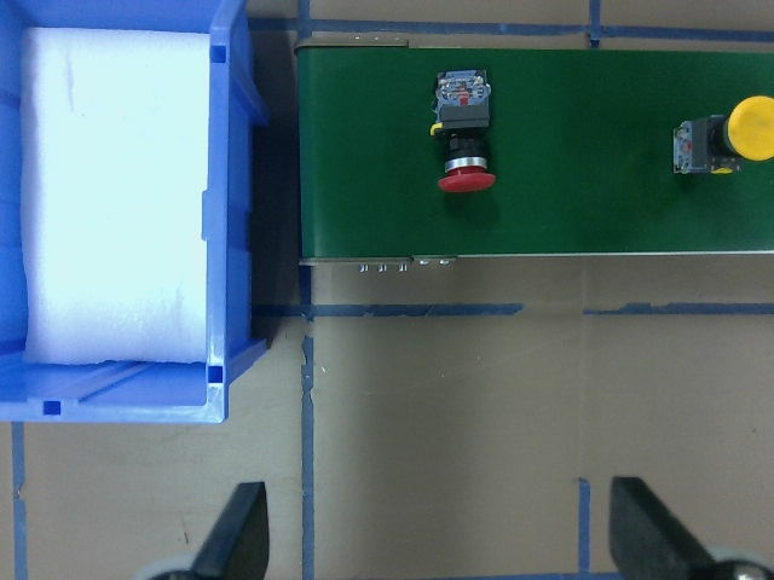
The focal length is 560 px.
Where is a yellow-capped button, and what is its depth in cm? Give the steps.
Location: (751, 121)
Edges: (750, 97), (750, 158)
Apparent span = 158 - 97 = 61 px
Physical span ≈ 3.7 cm
Distance = focal length × physical span / apparent span = 560 × 3.7 / 61 = 34.0 cm
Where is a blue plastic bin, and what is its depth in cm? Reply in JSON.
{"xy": [109, 392], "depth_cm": 35.3}
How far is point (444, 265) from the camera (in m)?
0.474
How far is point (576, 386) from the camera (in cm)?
48.3
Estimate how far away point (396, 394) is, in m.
0.475
